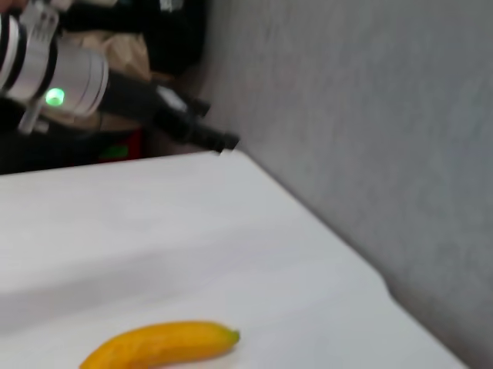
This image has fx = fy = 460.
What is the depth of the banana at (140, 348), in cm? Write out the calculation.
True span ≈ 15.8 cm
Opposite edges: (86, 357), (239, 332)
Apparent span = √((239 - 86)² + (357 - 332)²) = 155 px
Depth = focal length · true span / apparent span = 460 · 15.8 / 155 = 46.9 cm
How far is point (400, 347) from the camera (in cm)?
56.8
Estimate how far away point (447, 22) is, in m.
0.564
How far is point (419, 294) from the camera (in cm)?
66.5
